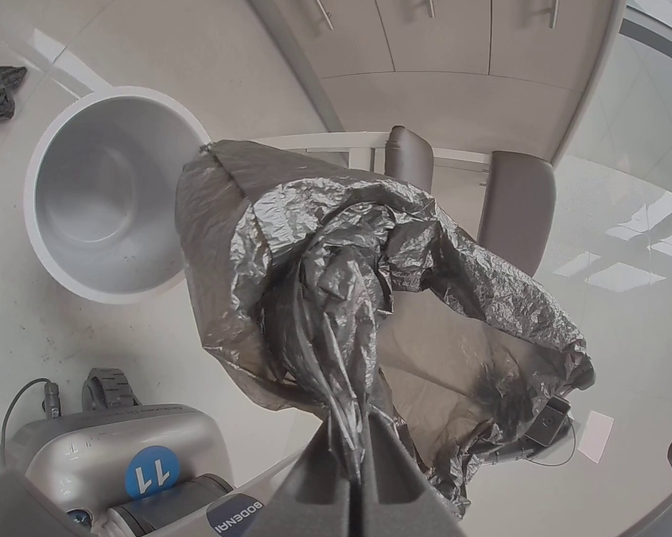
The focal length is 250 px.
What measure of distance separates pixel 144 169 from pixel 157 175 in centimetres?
4.4

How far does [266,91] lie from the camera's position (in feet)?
1.993

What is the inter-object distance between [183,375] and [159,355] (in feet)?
0.337

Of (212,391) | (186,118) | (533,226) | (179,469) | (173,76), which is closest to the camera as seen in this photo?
(186,118)

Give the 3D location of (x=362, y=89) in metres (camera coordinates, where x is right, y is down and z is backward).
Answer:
(0.068, -0.499, -0.612)

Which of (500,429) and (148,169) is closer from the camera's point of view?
(500,429)

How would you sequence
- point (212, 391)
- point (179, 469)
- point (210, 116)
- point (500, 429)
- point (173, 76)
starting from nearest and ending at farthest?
point (500, 429)
point (179, 469)
point (173, 76)
point (210, 116)
point (212, 391)

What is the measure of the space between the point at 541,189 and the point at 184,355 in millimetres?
1035

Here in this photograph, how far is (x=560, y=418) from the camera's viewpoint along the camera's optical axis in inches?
6.30

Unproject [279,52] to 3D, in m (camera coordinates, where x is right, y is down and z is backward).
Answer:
(-0.172, -0.629, -0.590)

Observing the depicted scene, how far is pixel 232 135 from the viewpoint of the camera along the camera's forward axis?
22.18 inches

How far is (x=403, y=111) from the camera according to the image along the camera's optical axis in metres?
0.640

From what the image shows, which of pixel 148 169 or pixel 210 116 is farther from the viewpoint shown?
pixel 210 116

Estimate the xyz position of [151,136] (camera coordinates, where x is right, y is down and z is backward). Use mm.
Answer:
(-255, -181, -278)

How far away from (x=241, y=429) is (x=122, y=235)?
80.3cm

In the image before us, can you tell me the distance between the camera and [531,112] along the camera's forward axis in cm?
44.7

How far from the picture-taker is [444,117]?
0.600 m

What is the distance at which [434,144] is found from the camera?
724mm

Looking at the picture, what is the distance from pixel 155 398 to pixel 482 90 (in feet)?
3.568

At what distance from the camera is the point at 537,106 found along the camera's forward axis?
0.423 m

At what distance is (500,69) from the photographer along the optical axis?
388 millimetres

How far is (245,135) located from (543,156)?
0.832 metres

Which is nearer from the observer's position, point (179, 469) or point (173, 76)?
point (179, 469)
